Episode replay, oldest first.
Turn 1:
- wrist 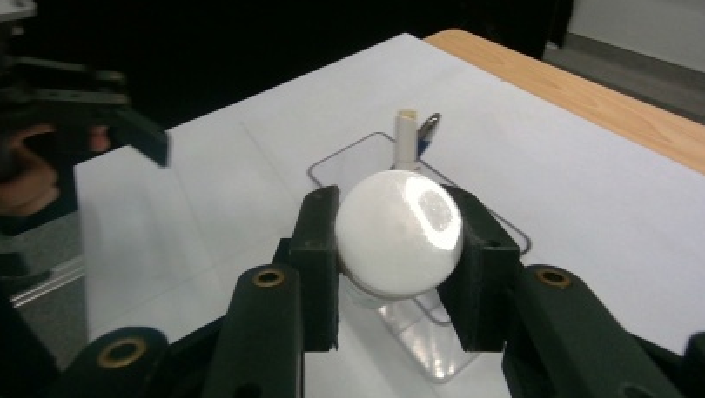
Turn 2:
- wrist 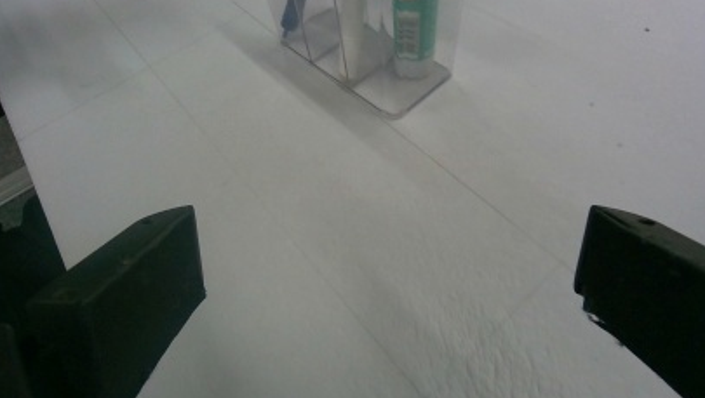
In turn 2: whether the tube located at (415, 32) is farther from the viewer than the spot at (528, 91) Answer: No
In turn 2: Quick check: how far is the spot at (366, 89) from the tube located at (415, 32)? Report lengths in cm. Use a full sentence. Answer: The distance separating the spot at (366, 89) and the tube located at (415, 32) is roughly 5.8 centimeters.
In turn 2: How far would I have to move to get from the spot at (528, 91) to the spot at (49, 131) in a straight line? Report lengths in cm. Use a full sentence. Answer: The estimated distance from the spot at (49, 131) to the spot at (528, 91) is 33.4 centimeters.
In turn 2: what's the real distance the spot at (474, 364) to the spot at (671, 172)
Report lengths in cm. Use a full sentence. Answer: The 3D distance between the spot at (474, 364) and the spot at (671, 172) comes to 14.9 centimeters.
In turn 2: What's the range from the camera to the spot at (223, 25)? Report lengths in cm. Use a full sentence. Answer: From where the picture was taken, the spot at (223, 25) is about 31.3 centimeters away.
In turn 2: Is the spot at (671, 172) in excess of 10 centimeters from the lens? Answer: Yes
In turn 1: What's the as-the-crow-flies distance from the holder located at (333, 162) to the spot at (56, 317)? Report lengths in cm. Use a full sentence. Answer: The distance from the holder located at (333, 162) to the spot at (56, 317) is 125.3 centimeters.
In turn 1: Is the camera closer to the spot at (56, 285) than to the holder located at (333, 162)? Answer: No
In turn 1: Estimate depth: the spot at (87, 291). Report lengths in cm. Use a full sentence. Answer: The spot at (87, 291) has a depth from the camera of 33.0 centimeters.
